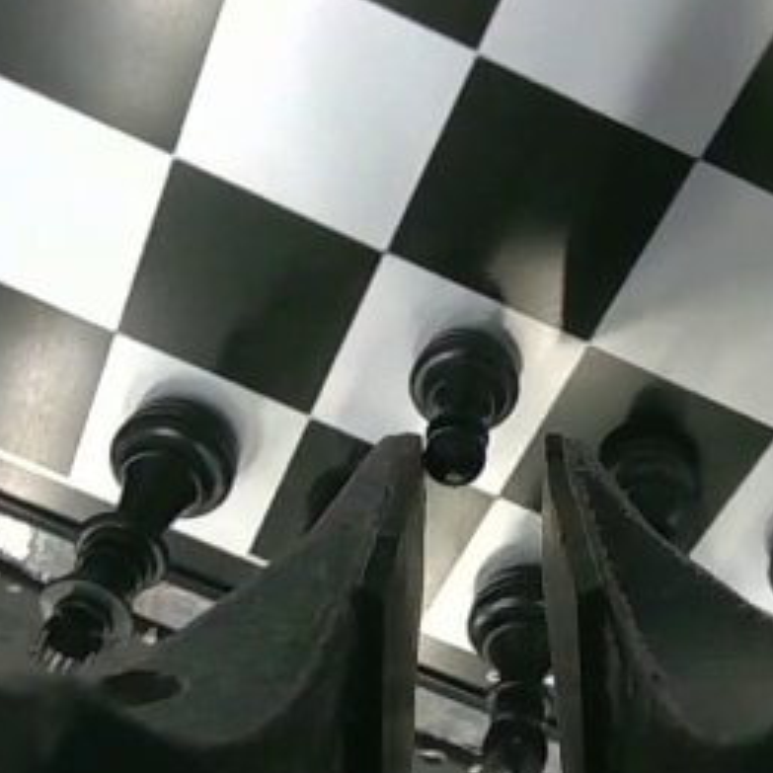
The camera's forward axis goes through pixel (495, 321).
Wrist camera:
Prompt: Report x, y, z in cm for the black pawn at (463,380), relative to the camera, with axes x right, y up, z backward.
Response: -0.4, -0.8, -16.3

